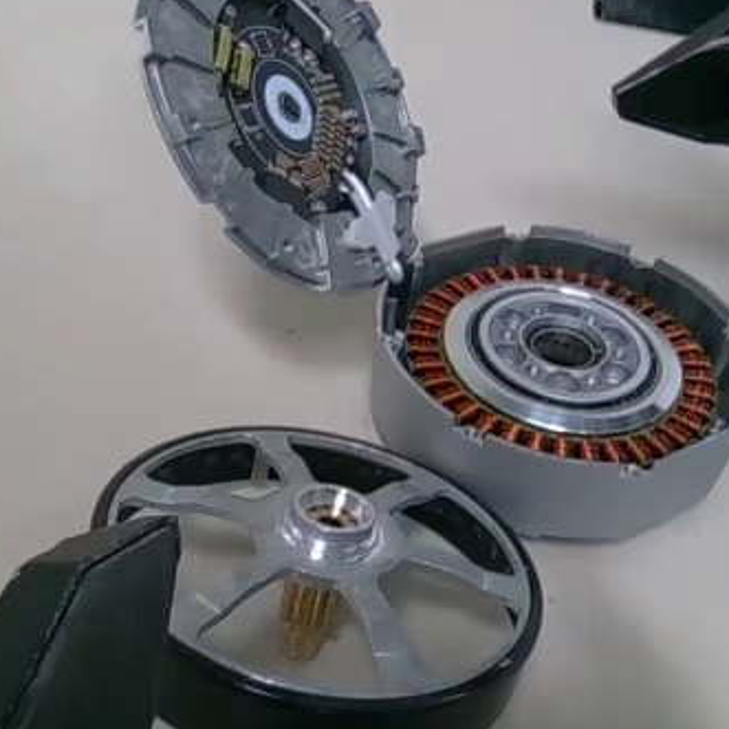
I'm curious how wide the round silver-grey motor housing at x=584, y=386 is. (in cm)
Looks like 8.5cm.
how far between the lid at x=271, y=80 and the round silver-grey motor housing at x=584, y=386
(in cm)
They're about 9.6cm apart.
